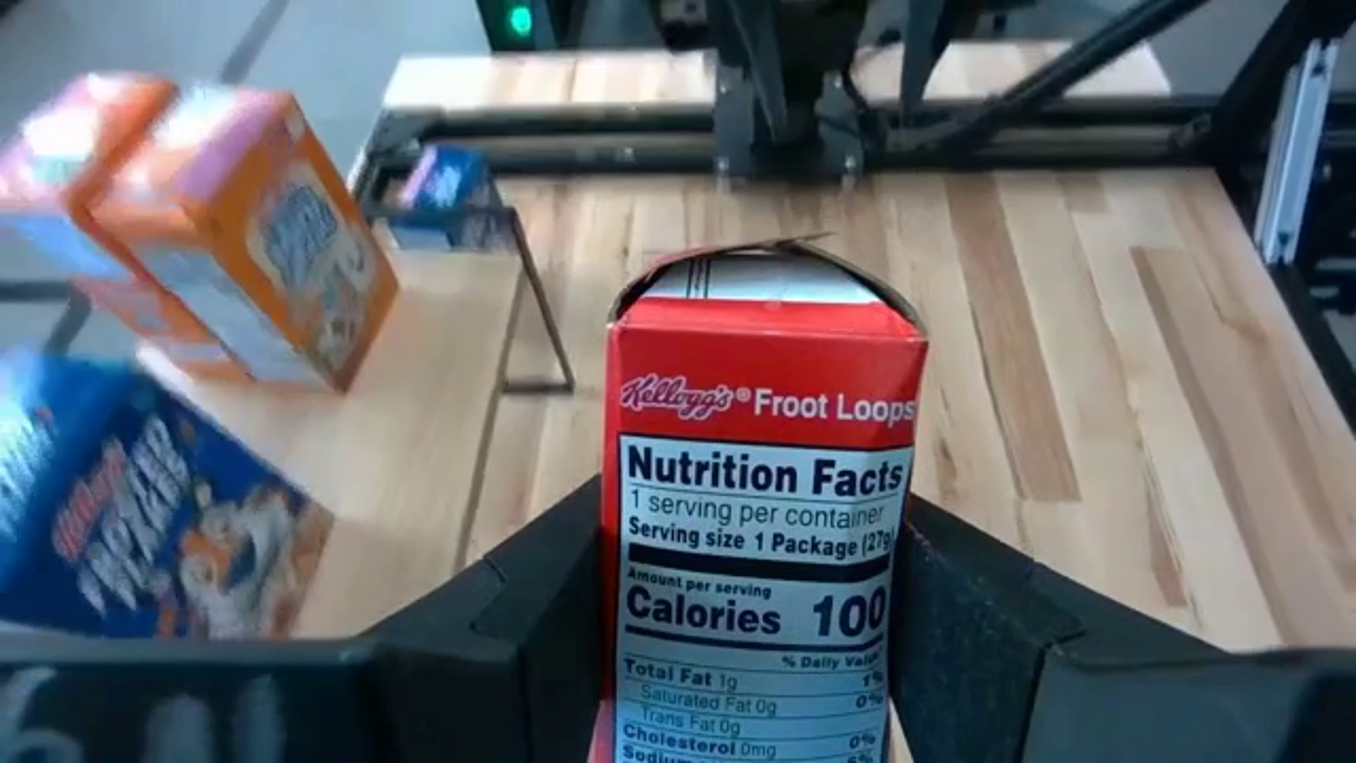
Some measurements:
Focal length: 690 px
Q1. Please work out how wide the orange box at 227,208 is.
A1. 8.2 cm

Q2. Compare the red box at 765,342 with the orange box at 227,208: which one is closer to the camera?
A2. the red box

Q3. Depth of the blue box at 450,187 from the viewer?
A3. 44.4 cm

